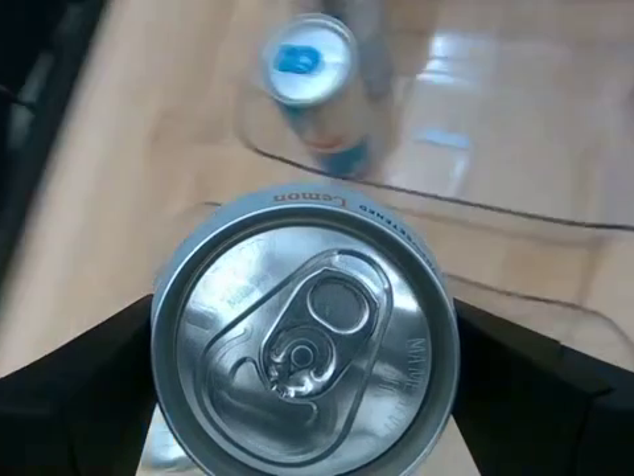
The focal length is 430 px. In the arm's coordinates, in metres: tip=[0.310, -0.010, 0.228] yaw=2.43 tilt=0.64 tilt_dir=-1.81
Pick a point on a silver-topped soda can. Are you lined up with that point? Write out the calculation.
Silver-topped soda can: at (305, 351)
Where the gripper would land if lowered vertically: (300, 317)
Gap right in the picture ≈ 0.007 m
Gap up in the picture ≈ -0.008 m
Picture right, in the arm's axes = (cos(yaw), sin(yaw)) = (cos(2.43), sin(2.43)) = (-0.757, 0.653)
Picture up, in the arm's axes = (-sin(yaw), cos(yaw)) = (-0.653, -0.757)
Move = gap right * picture right + gap up * picture up = 0.007 * (-0.757, 0.653) + (-0.008) * (-0.653, -0.757) = (0.000, 0.011) m
New position = tip + move = (0.310, -0.010) + (0.000, 0.011) = (0.310, 0.001) m
Distance to move = sqrt(0.000^2 + 0.011^2) = 0.011 m
Lined up (within 0.02 m)? 0.011 < 0.02, so yes
